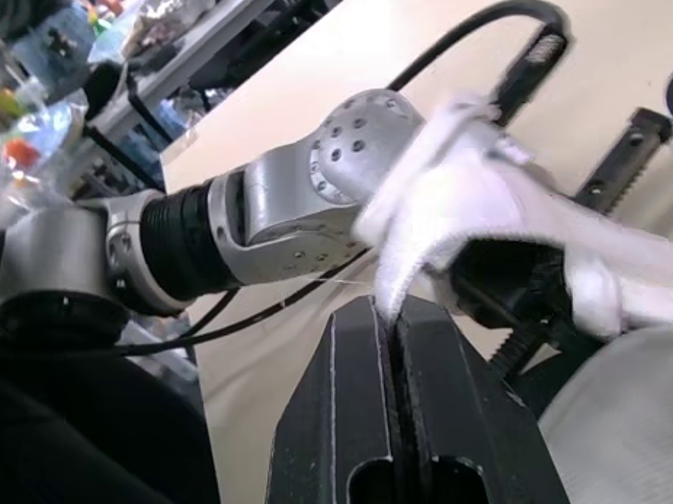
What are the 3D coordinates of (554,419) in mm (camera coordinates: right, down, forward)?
(61, 47, 155)

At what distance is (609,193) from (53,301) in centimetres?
24.4

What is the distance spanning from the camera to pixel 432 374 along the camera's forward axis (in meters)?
0.07

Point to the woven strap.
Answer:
(460, 192)

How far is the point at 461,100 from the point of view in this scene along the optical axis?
14.6cm

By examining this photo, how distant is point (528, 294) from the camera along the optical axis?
16.5 cm

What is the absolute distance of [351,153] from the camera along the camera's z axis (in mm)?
227

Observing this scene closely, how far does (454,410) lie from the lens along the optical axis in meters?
0.07

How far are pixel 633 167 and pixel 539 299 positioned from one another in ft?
0.17

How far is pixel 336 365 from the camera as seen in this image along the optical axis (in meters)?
0.07

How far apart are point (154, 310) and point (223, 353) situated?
0.08 m

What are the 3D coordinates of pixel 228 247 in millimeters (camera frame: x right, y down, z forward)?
(-49, -1, 261)

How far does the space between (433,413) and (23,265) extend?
0.27 metres

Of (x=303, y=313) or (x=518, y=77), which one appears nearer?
(x=518, y=77)

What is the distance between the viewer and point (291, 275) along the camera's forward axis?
10.72 inches

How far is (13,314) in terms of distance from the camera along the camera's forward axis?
275 mm

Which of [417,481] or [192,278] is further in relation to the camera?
[192,278]

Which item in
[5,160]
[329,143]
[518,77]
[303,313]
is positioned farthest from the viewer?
[5,160]
